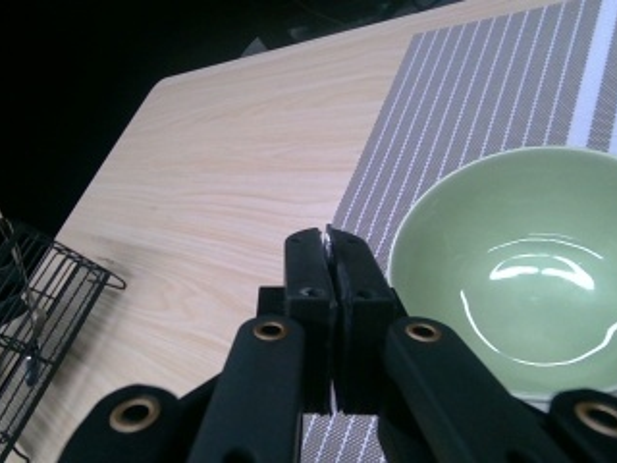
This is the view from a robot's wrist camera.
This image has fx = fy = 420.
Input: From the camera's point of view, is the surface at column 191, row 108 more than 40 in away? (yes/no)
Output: no
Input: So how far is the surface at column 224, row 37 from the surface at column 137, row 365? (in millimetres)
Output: approx. 1397 mm
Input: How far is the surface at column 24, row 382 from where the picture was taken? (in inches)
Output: approx. 18.1 in
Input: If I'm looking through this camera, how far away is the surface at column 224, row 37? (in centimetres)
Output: approx. 149.9 cm
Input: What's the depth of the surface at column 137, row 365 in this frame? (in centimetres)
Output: approx. 38.6 cm
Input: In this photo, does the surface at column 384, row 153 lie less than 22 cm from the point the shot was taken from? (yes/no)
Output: no
